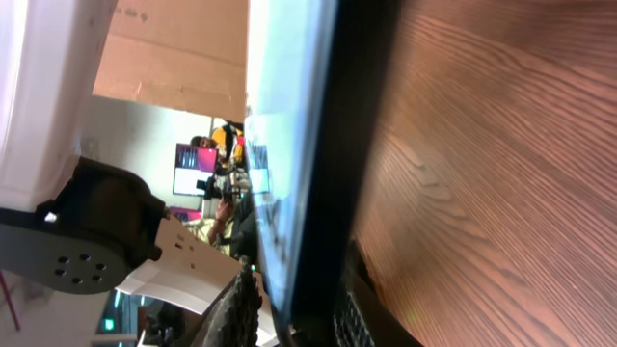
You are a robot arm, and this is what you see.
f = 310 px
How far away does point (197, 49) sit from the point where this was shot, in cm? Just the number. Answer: 76.2
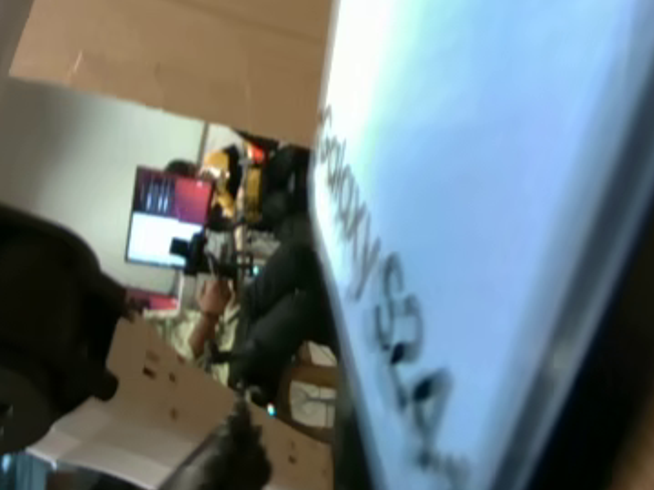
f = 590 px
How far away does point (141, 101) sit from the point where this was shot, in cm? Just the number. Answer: 83.8
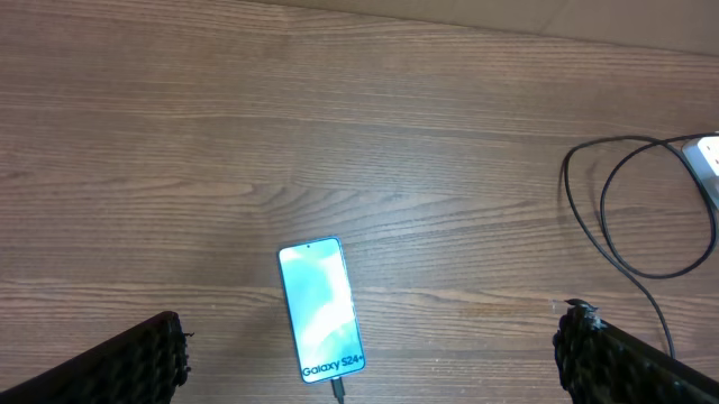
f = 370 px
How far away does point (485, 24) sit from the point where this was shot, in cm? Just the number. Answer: 52.7
